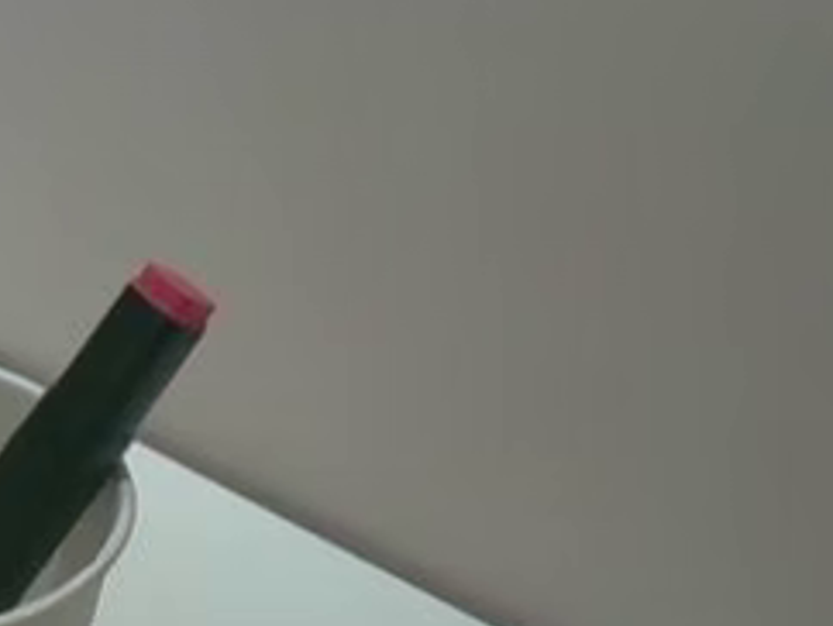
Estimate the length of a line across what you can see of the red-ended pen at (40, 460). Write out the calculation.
Actual span ≈ 1.7 cm
Endpoints: (12, 440), (93, 497)
Span in pixels = √((93 - 12)² + (497 - 440)²) = 99 px
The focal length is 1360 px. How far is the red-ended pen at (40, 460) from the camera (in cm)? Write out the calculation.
Depth = focal length × actual span / span in pixels = 1360 × 1.7 / 99 = 23.4 cm
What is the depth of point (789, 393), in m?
0.367
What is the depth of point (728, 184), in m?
0.349
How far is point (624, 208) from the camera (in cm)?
36.2
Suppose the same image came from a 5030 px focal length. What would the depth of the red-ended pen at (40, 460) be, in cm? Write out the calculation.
Depth = focal length × actual span / span in pixels = 5030 × 1.7 / 99 = 86.4 cm
